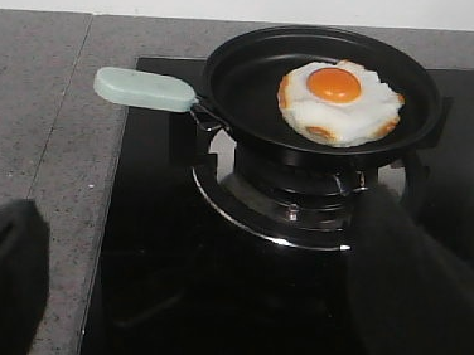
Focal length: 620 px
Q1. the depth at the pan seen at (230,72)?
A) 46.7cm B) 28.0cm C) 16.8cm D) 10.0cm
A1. A) 46.7cm

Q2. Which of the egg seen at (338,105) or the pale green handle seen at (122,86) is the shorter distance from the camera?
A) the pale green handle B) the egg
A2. A) the pale green handle

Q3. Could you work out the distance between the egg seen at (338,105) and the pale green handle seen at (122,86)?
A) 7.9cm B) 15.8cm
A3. B) 15.8cm

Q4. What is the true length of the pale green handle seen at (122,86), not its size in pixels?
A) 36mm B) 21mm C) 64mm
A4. C) 64mm

